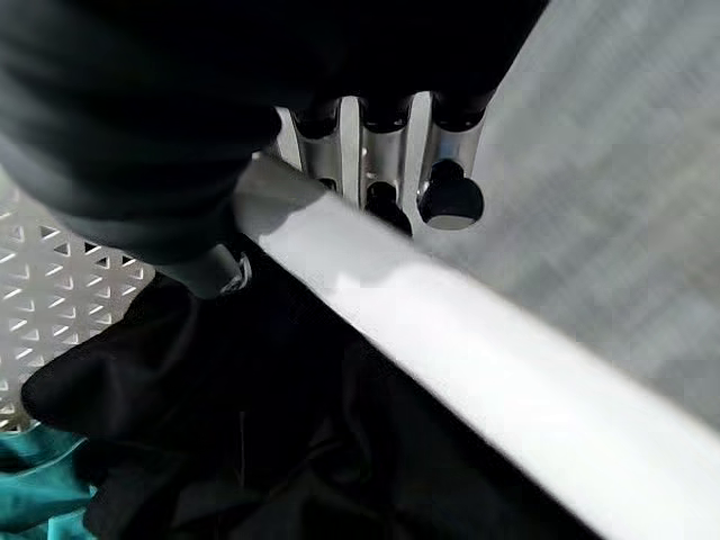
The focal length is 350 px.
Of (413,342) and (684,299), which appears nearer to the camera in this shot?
(413,342)

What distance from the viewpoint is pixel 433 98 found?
0.09 meters

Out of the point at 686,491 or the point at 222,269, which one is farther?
the point at 222,269

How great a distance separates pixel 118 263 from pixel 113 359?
0.06m

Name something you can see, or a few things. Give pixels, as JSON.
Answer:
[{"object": "black cloth", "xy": [226, 428]}]

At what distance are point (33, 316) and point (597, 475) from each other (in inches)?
8.31

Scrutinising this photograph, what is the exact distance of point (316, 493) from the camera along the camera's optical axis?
3.93 inches

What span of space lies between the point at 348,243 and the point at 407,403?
0.156 feet

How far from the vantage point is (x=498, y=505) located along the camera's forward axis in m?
0.09

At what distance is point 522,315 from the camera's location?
8.0cm

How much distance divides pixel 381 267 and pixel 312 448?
0.06 metres

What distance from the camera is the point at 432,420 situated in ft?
0.31

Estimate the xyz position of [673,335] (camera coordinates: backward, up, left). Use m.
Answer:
(-0.567, -0.078, -0.529)

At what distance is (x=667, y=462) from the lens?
0.212 feet

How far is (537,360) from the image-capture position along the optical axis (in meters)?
0.07

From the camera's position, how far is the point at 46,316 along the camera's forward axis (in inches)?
6.38

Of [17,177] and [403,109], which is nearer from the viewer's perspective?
[17,177]

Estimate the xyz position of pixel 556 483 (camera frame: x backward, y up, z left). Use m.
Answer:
(-0.071, -0.039, -0.042)
